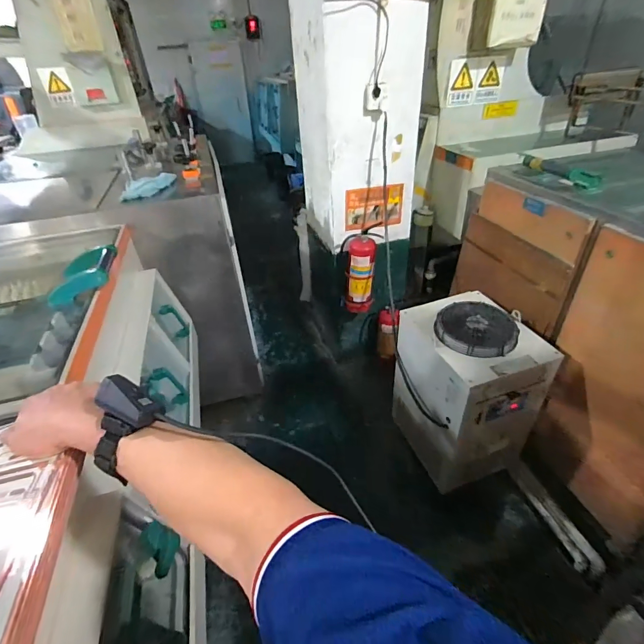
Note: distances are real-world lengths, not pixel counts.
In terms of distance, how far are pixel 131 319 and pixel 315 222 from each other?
1411mm

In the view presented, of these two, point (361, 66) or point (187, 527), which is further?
point (361, 66)

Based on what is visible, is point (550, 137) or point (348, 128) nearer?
point (348, 128)

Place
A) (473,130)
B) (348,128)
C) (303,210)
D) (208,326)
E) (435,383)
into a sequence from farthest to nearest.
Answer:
(303,210) > (473,130) > (208,326) > (348,128) > (435,383)

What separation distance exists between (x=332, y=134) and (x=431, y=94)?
26.60 inches

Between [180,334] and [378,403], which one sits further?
[378,403]

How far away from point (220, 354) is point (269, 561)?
1643 mm

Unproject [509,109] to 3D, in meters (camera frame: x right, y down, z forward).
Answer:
(0.987, -1.117, 1.945)

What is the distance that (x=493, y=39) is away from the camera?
1.66 meters

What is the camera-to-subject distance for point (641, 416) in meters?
1.27

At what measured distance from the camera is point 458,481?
4.866 ft

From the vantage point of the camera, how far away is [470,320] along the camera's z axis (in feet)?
4.56

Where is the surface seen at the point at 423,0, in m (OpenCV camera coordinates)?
(0.378, -1.203, 1.383)

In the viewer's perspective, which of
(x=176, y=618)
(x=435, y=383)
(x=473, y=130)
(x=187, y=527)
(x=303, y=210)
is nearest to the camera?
(x=187, y=527)

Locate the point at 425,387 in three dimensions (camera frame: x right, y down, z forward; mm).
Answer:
(416, 261, 1483)

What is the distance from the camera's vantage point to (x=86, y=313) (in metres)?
0.91

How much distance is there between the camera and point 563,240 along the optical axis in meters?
1.27

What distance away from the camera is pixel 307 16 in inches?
58.78

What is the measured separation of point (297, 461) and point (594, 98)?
242.4 centimetres

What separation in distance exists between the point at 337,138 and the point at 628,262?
1.16 m

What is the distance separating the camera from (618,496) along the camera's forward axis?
1313mm

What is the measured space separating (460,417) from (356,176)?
1133mm

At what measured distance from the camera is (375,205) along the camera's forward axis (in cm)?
182.3
